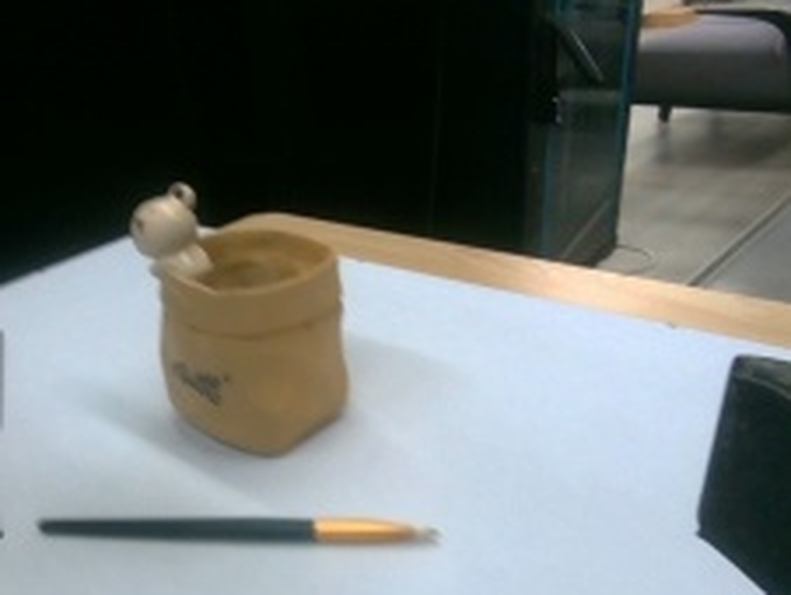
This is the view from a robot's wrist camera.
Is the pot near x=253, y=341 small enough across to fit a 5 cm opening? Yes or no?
No
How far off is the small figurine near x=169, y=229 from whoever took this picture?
30.1 cm
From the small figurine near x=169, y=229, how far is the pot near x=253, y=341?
5.6 cm
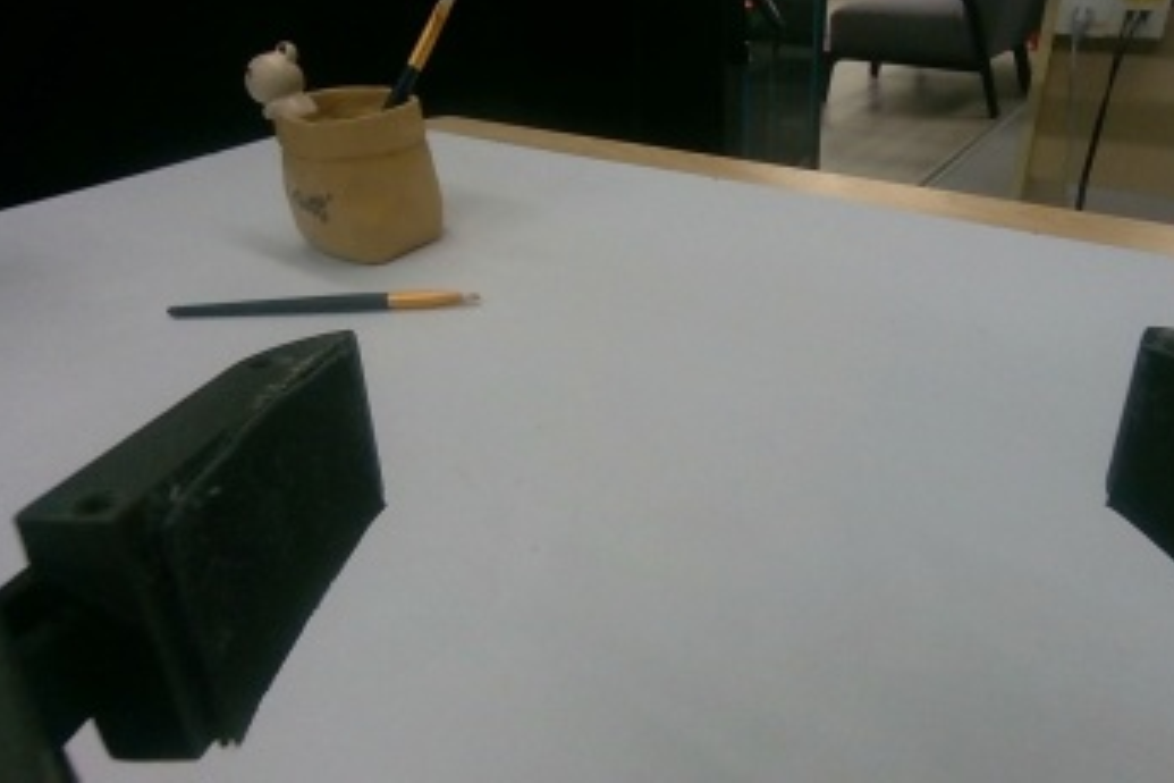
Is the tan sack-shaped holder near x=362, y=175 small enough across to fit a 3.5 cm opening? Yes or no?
No
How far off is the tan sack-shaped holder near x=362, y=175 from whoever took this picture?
37.2 cm
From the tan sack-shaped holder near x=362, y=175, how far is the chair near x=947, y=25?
320.0 cm
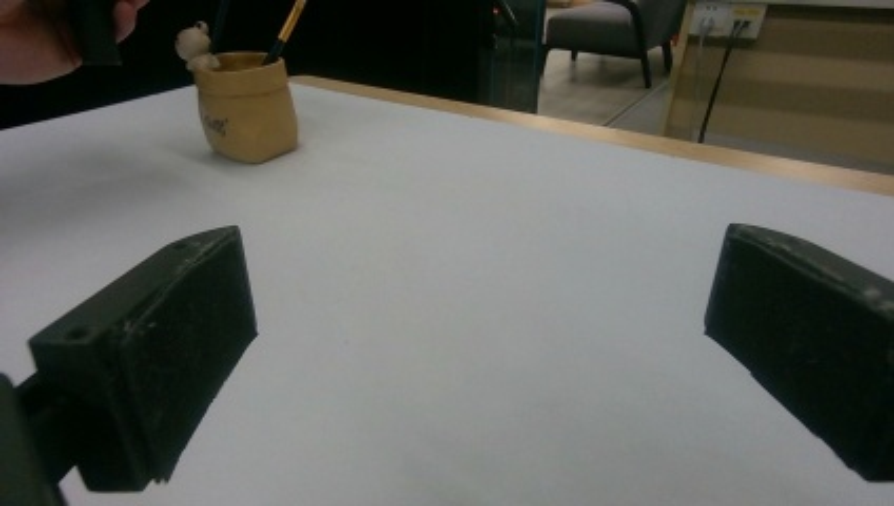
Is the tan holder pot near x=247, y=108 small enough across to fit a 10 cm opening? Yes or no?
Yes
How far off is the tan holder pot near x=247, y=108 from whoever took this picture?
36.5 cm
